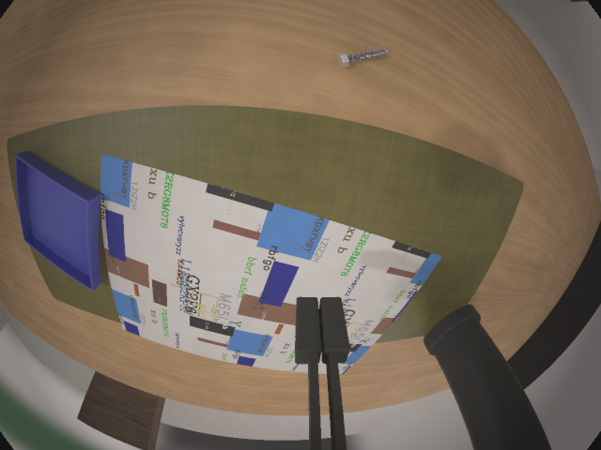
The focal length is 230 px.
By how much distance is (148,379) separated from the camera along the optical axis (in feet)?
0.868

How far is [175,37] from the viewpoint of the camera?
91 mm

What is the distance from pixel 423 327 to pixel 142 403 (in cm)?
163.6

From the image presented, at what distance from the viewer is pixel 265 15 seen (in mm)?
93

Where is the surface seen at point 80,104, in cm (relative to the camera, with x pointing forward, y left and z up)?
(9.5, 16.6, 9.1)

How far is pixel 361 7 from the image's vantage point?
0.093 m

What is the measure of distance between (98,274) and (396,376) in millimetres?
449

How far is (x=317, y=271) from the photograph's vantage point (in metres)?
0.175

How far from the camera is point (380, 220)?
0.524 feet

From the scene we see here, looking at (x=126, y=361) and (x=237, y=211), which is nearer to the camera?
(x=237, y=211)

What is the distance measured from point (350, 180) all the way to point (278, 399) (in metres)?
0.369

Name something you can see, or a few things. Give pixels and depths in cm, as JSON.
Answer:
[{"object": "tray", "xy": [59, 218], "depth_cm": 12.5}, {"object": "bolt", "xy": [360, 56], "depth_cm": 10.5}]

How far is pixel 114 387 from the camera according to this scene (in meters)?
0.838

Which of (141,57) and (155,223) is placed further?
(155,223)

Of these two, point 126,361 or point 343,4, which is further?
point 126,361

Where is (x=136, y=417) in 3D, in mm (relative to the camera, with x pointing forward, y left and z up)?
(750, 993, -1169)

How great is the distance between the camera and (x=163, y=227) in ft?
0.477

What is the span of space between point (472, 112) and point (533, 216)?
0.195m
